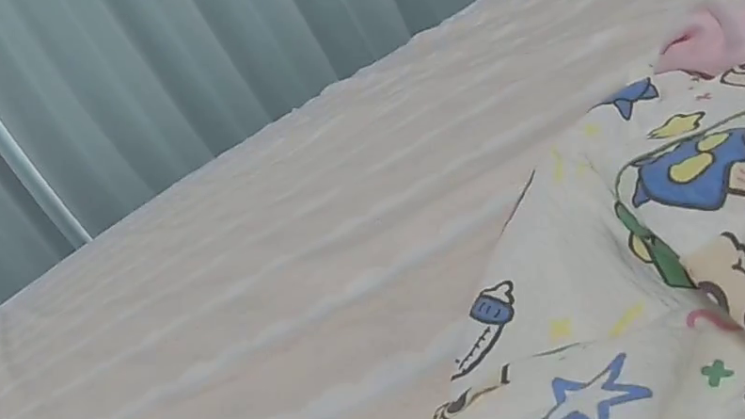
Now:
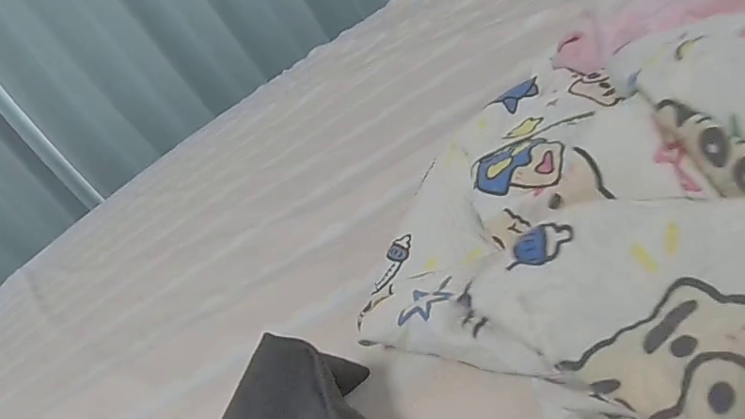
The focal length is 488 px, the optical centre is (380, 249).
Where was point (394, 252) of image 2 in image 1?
[485, 310]
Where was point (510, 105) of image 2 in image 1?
[624, 109]
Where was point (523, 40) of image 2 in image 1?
[594, 57]
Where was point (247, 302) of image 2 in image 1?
[246, 379]
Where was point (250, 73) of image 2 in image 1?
[257, 116]
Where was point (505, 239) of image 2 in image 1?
[734, 285]
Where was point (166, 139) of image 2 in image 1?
[163, 179]
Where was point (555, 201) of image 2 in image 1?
out of view
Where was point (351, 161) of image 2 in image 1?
[384, 194]
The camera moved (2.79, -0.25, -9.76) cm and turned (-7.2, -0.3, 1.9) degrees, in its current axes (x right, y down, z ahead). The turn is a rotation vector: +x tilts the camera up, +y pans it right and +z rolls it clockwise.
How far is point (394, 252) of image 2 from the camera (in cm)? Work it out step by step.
In image 1: (485, 310)
Lens distortion: small
With the camera's turn undone = (485, 310) rotated by (7.2, 0.3, -1.9) degrees = (488, 245)
Shift in x = 488 − 394 = 94 px
Pixels from centre = 488 − 380 = 108 px
Depth = (focal length × move right − pixels from centre × move ahead) ÷ shift = (488 × 2.79 − 108 × (-9.76)) ÷ 94 = (1361.52 − (-1054.08)) ÷ 94 = 2415.6 ÷ 94 = 25.7 cm
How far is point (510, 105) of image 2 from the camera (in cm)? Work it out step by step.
In image 1: (624, 109)
Lens distortion: too large to triangulate
Depth by eye ≈ 28.1 cm
